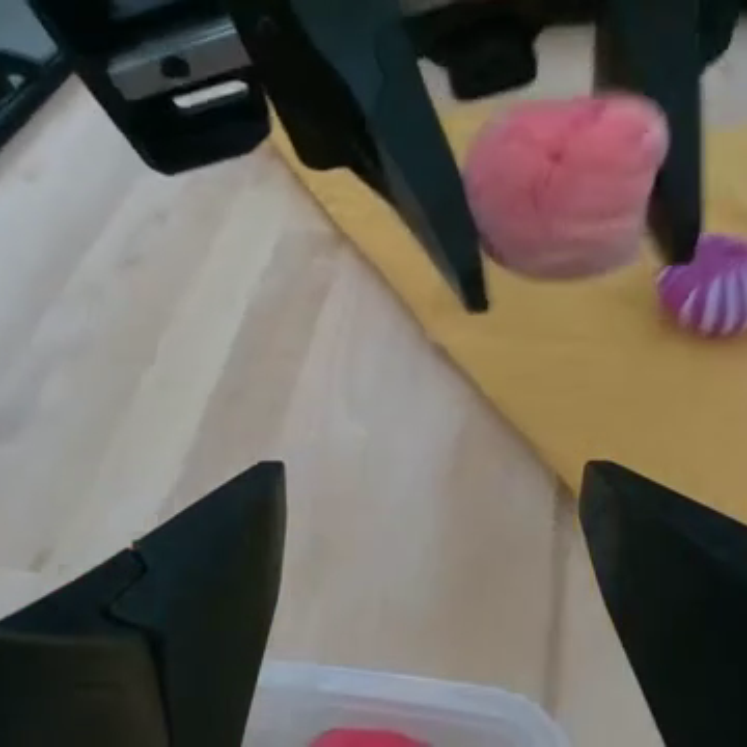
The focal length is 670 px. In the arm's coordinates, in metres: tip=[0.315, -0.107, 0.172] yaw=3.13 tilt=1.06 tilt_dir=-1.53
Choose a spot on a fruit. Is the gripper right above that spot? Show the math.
Fruit: pixel (565, 183)
Spot straight below the gripper: (453, 710)
Gap right in the picture ≈ 0.019 m
Gap up in the picture ≈ 0.021 m
Picture right, in the arm's axes = (cos(yaw), sin(yaw)) = (cos(3.13), sin(3.13)) = (-1.000, 0.012)
Picture up, in the arm's axes = (-sin(yaw), cos(yaw)) = (-0.012, -1.000)
Move = gap right × picture right + gap up × picture up = 0.019 × (-1.000, 0.012) + 0.021 × (-0.012, -1.000) = (-0.019, -0.021) m
Goal = tip + move = (0.315, -0.107) + (-0.019, -0.021) = (0.296, -0.128) m
Distance to move = √((-0.019)² + (-0.021)²) = 0.028 m
Lined up (within 0.02 m)? 0.028 ≥ 0.02, so no
